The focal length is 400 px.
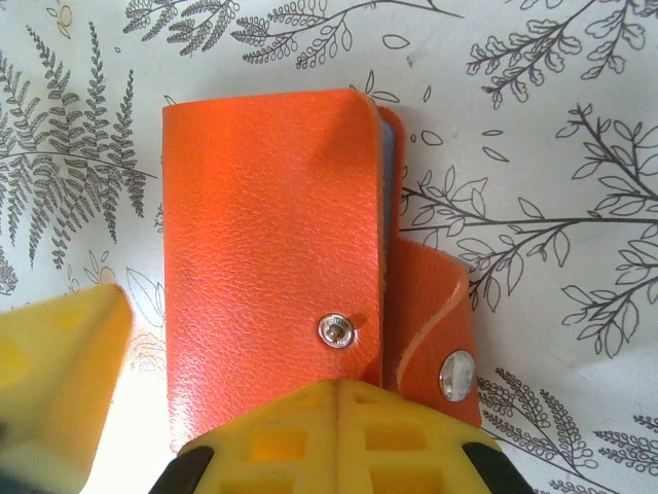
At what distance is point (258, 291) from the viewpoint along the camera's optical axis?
0.094 metres

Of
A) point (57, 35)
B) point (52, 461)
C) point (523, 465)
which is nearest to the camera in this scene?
point (52, 461)

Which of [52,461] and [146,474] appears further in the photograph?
[146,474]

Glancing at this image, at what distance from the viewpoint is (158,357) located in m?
0.147

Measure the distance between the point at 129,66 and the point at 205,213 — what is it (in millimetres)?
75

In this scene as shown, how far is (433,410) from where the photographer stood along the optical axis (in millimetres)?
74

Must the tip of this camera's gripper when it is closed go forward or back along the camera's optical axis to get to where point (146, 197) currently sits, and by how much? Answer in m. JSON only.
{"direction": "forward", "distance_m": 0.046}

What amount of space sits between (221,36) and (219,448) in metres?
0.106

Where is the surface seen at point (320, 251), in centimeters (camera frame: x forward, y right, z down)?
(8.6, -0.3, 0.1)

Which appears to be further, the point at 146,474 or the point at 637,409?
the point at 146,474

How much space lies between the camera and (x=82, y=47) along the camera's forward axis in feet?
0.480

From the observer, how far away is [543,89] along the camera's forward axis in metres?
0.078

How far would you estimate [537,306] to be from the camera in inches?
3.27

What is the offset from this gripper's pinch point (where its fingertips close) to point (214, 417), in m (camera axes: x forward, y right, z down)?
(0.013, -0.032, 0.010)

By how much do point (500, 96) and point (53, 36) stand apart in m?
0.167

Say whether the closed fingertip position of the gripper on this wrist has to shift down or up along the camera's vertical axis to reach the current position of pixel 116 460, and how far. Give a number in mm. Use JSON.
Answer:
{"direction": "down", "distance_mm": 56}

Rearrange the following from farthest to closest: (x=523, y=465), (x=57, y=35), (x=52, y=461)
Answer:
1. (x=57, y=35)
2. (x=523, y=465)
3. (x=52, y=461)

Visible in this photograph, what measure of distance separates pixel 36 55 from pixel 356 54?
14.6cm

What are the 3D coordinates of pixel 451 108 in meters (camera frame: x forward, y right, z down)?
(0.086, 0.026, -0.030)

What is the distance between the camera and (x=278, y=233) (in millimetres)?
90

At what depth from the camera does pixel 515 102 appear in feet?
0.264

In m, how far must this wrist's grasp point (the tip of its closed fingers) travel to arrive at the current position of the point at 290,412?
0.022

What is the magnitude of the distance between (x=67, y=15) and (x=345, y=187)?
143mm

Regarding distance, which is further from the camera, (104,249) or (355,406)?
(104,249)

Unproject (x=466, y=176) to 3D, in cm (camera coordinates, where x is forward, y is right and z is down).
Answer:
(8.7, 2.9, -1.5)

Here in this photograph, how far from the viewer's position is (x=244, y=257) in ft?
0.311

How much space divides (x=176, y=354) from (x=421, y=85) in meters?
0.092
